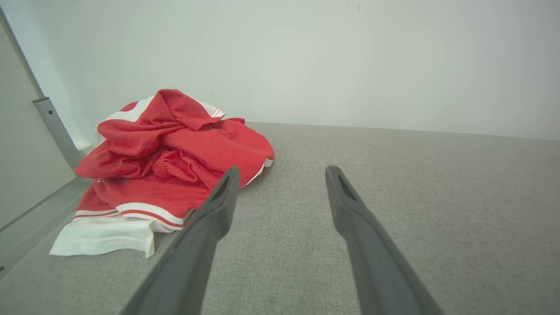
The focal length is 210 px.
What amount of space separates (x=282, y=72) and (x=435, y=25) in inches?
15.90

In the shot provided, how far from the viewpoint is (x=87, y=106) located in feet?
2.48

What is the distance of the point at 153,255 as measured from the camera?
21.6cm

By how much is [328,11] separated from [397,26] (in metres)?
0.18

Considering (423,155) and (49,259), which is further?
(423,155)

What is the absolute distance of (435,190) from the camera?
0.27 metres

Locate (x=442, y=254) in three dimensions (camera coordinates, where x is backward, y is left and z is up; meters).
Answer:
(-0.203, -0.164, -0.087)

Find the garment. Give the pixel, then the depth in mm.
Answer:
[171,161], 263 mm

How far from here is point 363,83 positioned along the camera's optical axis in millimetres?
587

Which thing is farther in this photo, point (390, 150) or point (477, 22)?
point (477, 22)

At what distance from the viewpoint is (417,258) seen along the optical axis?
20.1cm

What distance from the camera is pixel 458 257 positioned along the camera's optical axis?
0.20 m

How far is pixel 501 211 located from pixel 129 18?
93.7 centimetres

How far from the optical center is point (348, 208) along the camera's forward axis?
3.30 inches

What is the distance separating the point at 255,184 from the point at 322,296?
16.2cm

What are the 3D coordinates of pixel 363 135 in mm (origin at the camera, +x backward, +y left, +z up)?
(-425, -172, 66)

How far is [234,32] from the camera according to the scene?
0.57 m

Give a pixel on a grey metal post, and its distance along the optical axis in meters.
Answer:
(57, 128), 0.709 meters

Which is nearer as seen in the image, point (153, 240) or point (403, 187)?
point (153, 240)
